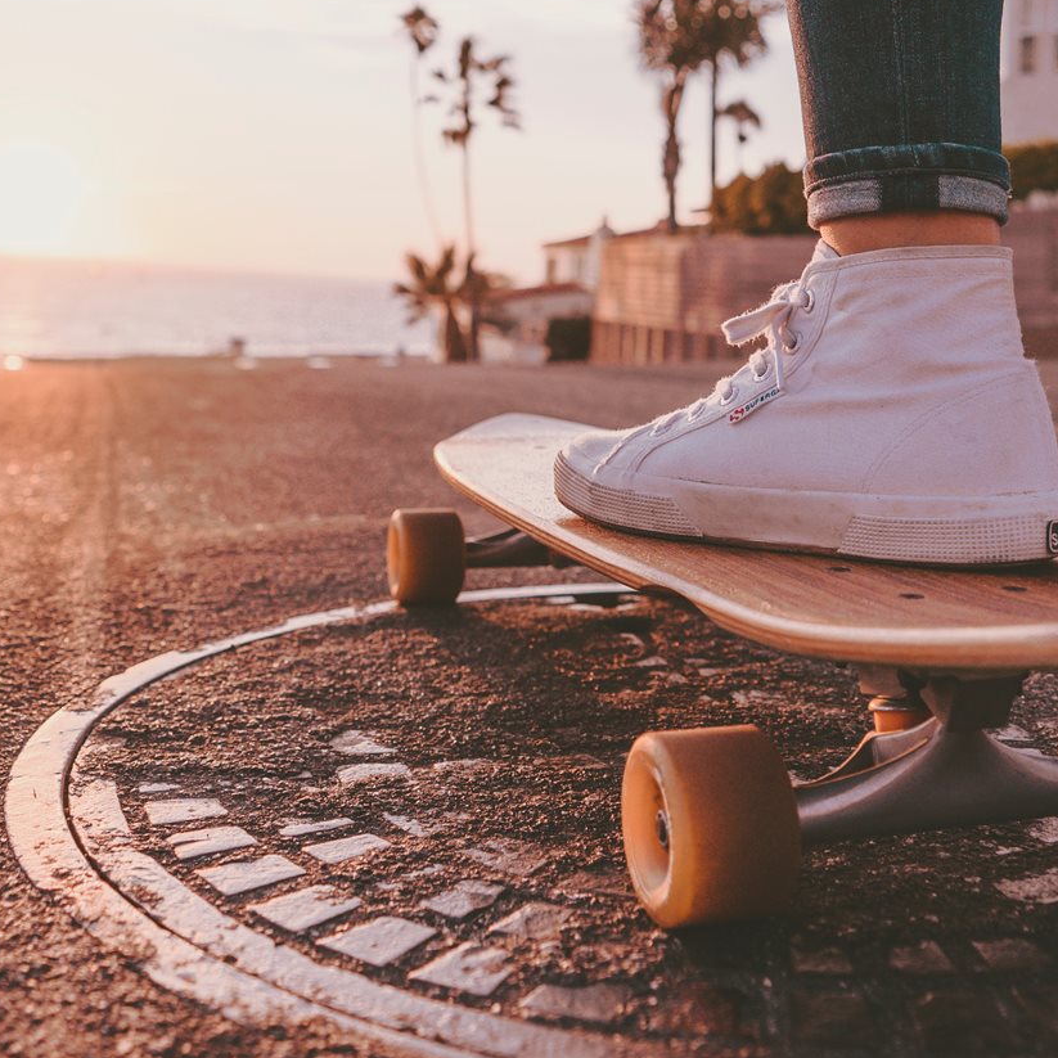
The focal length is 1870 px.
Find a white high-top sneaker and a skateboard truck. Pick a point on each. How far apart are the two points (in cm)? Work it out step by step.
White high-top sneaker: at (856, 426), depth ≈ 90.0 cm
Skateboard truck: at (953, 764), depth ≈ 82.9 cm
Gap across the image ≈ 15.2 cm
Depth gap = 90.0 − 82.9 = 7.1 cm
Total distance = √(gap across the image² + depth gap²) = √(15.2² + 7.1²) = 16.8 cm
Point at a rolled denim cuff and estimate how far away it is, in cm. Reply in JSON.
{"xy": [908, 181], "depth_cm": 90.6}
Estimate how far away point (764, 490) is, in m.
0.930
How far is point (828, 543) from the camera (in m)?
0.907
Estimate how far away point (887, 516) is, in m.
0.884
